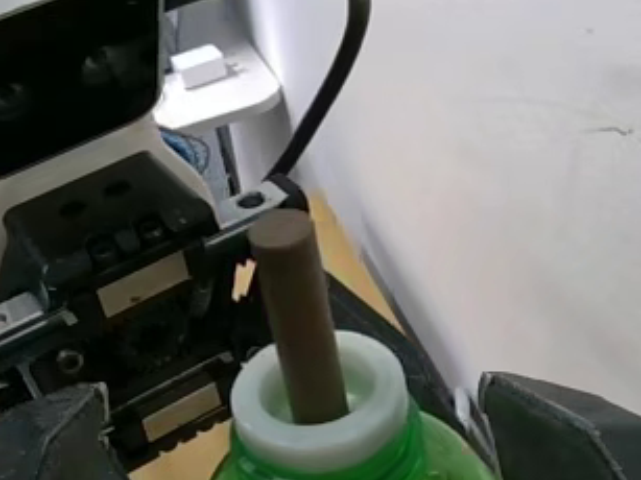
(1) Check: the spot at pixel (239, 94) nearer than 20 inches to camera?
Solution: No.
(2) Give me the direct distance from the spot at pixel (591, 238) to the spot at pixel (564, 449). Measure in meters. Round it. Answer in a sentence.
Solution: The vector from the spot at pixel (591, 238) to the spot at pixel (564, 449) has a length of 0.20 meters.
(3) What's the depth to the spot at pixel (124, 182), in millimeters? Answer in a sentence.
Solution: In camera coordinates, the spot at pixel (124, 182) has a depth of 175 millimeters.
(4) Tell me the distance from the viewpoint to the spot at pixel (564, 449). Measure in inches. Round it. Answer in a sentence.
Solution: Along the camera's viewing axis, the spot at pixel (564, 449) is 3 inches out.
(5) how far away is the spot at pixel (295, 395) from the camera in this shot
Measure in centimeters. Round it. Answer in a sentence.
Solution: Seen from the camera, the spot at pixel (295, 395) lies at a depth of 10 centimeters.
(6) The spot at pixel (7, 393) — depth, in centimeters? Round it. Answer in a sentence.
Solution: Looking through the camera, the spot at pixel (7, 393) is about 16 centimeters away.
